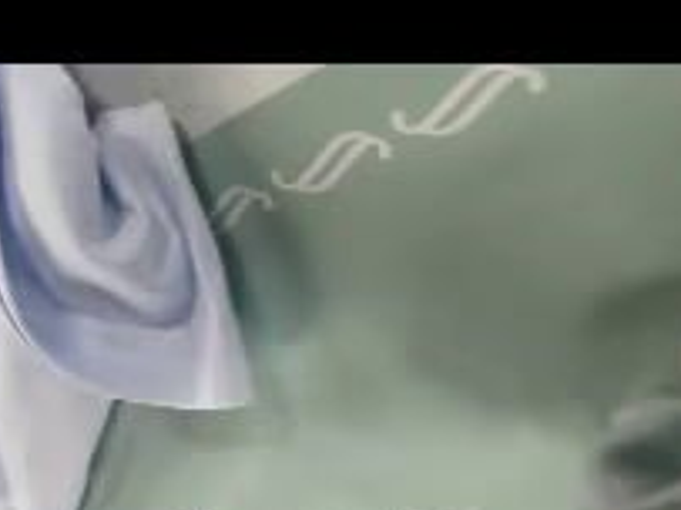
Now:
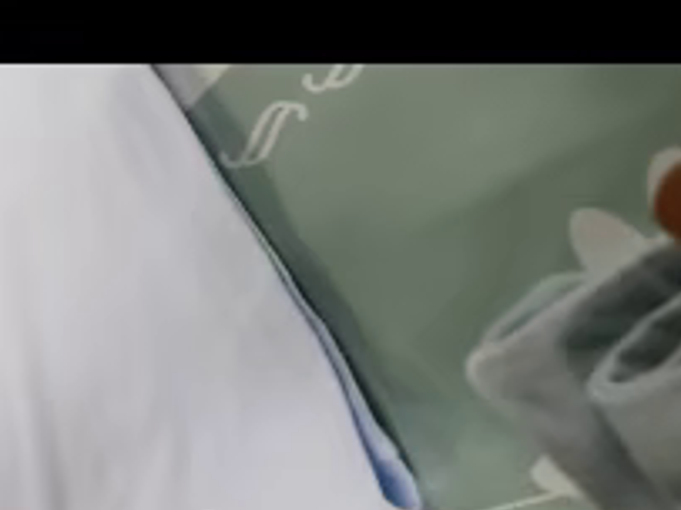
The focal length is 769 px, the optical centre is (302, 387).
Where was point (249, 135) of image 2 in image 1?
[313, 160]
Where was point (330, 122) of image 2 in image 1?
[418, 170]
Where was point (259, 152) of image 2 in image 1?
[322, 180]
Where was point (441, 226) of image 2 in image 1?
[530, 310]
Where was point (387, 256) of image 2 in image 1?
[457, 325]
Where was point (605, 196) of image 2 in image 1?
out of view
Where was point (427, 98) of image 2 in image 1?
[546, 174]
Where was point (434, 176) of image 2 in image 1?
[535, 257]
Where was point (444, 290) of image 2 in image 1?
[519, 374]
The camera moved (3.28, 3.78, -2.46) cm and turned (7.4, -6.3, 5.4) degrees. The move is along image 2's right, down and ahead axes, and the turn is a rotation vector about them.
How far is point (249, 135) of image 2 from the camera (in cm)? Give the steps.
In image 1: (313, 160)
Lens distortion: small
Without the rotation = (313, 160) rotated by (-7.4, 6.3, -5.4) degrees = (380, 260)
Disparity in x = 380 − 249 = 131 px
Pixels from centre = 380 − 302 = 78 px
Depth = (focal length × move right − pixels from centre × move ahead) / disparity = (769 × 3.28 − 78 × (-2.46)) / 131 = (2522.32 − (-191.88)) / 131 = 2714.2 / 131 = 20.7 cm
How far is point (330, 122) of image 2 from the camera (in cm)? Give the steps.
In image 1: (418, 170)
Lens distortion: small
Without the rotation = (418, 170) rotated by (-7.4, 6.3, -5.4) degrees = (485, 257)
Disparity in x = 485 − 330 = 155 px
Pixels from centre = 485 − 302 = 183 px
Depth = (focal length × move right − pixels from centre × move ahead) / disparity = (769 × 3.28 − 183 × (-2.46)) / 155 = (2522.32 − (-450.18)) / 155 = 2972.5 / 155 = 19.2 cm
